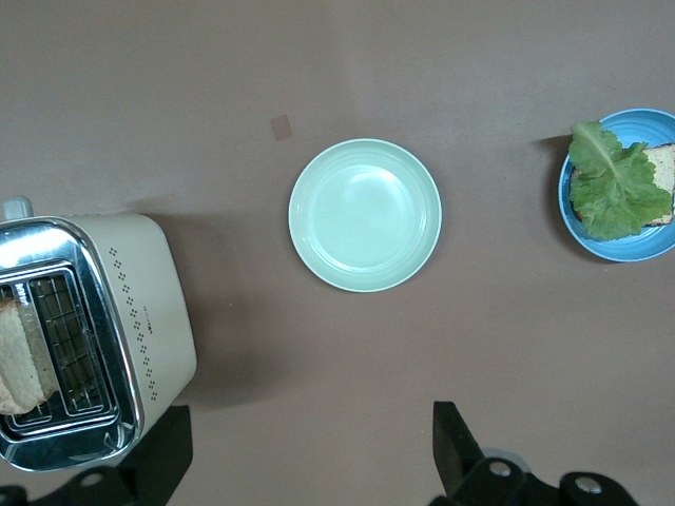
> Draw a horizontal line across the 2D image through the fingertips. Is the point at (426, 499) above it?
No.
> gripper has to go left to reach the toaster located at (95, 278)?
Yes.
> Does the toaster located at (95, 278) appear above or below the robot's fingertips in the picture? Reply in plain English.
The toaster located at (95, 278) appears above the robot's fingertips in the picture.
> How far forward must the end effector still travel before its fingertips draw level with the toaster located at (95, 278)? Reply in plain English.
The axial distance from the jaws to the toaster located at (95, 278) is 8.6 in.
